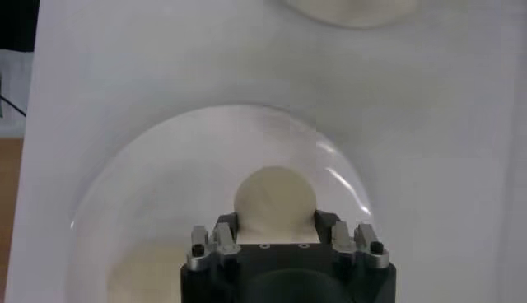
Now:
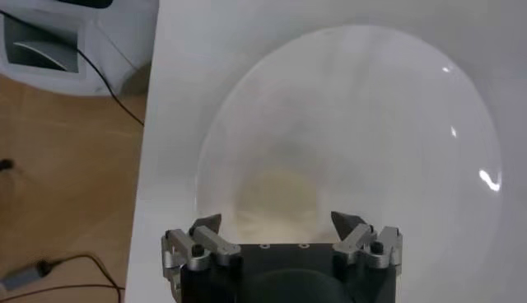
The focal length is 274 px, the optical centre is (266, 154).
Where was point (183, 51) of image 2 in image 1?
[56, 133]
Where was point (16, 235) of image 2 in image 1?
out of view
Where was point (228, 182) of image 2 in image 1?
[103, 256]
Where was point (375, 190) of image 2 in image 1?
hidden
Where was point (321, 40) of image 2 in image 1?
[188, 120]
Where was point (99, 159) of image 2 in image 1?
hidden
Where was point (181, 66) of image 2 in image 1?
[54, 147]
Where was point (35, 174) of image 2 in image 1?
out of view
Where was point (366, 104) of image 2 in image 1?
[240, 172]
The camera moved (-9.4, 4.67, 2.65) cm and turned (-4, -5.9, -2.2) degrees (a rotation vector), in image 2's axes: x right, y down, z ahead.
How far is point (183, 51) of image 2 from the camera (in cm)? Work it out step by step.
In image 1: (56, 133)
Lens distortion: small
With the camera's turn undone = (56, 133) rotated by (4, 5.9, 2.2) degrees = (97, 109)
Disparity in x = 97 - 183 = -86 px
Pixels from centre = 97 - 266 = -169 px
Depth = (focal length × move right - pixels from centre × move ahead) / disparity = (274 × (-9.4) - (-169) × 2.65) / (-86) = (-2575.6 - (-447.85)) / (-86) = -2127.75 / (-86) = 24.7 cm
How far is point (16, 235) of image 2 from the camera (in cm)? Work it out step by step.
In image 1: out of view, so can't triangulate
Depth ≈ 99.0 cm
